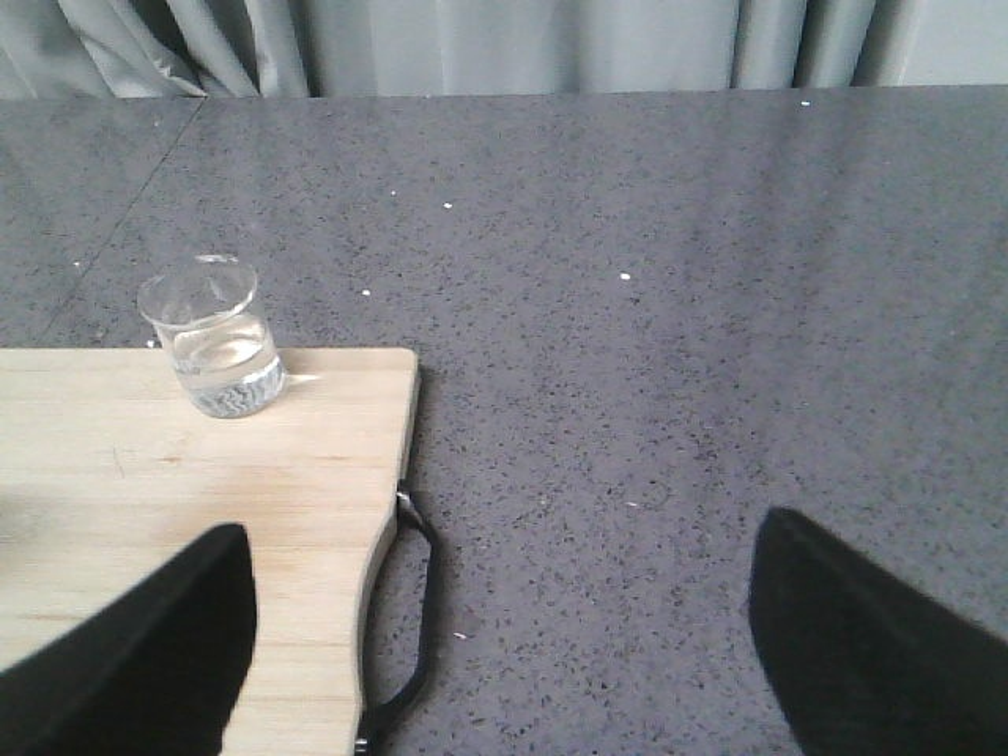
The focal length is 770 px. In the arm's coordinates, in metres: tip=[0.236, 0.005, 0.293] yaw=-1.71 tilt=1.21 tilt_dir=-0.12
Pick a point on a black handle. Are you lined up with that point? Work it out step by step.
Black handle: at (375, 720)
Where the gripper would land if lowered straight down: below the picture
Offset right in the picture ≈ -0.056 m
Offset up in the picture ≈ 0.052 m
Picture right, in the arm's axes = (cos(yaw), sin(yaw)) = (cos(-1.71), sin(-1.71)) = (-0.139, -0.990)
Picture up, in the arm's axes = (-sin(yaw), cos(yaw)) = (0.990, -0.139)
Move = offset right · picture right + offset up · picture up = -0.056 · (-0.139, -0.990) + 0.052 · (0.990, -0.139) = (0.059, 0.048) m
Target = tip + move = (0.236, 0.005) + (0.059, 0.048) = (0.295, 0.053) m
Length of the move = √(0.059² + 0.048²) = 0.076 m
Lined up (within 0.02 m)? 0.076 ≥ 0.02, so no
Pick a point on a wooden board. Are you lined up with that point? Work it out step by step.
Wooden board: at (117, 473)
Where the gripper would land if lowered straight down: below the picture
Offset right in the picture ≈ -0.179 m
Offset up in the picture ≈ 0.161 m
Picture right, in the arm's axes = (cos(yaw), sin(yaw)) = (cos(-1.71), sin(-1.71)) = (-0.139, -0.990)
Picture up, in the arm's axes = (-sin(yaw), cos(yaw)) = (0.990, -0.139)
Move = offset right · picture right + offset up · picture up = -0.179 · (-0.139, -0.990) + 0.161 · (0.990, -0.139) = (0.184, 0.155) m
Target = tip + move = (0.236, 0.005) + (0.184, 0.155) = (0.420, 0.160) m
Length of the move = √(0.184² + 0.155²) = 0.241 m
Lined up (within 0.02 m)? 0.241 ≥ 0.02, so no
